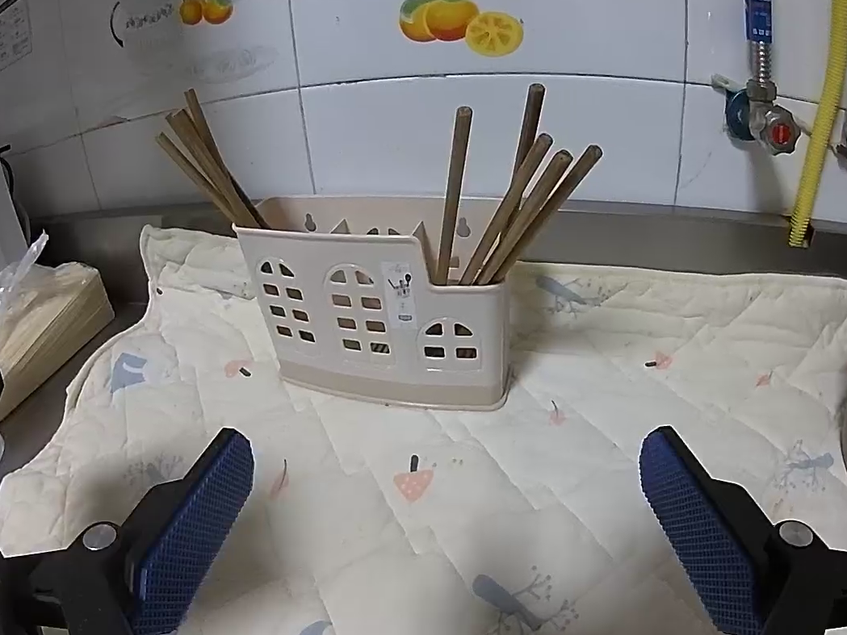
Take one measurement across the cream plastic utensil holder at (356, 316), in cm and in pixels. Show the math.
True span ≈ 15.3 cm
Opposite edges: (370, 399), (374, 198)
Apparent span = √((374 - 370)² + (399 - 198)²) = 201 px
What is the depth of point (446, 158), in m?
0.418
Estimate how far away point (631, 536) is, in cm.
25.6
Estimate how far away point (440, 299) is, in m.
0.318
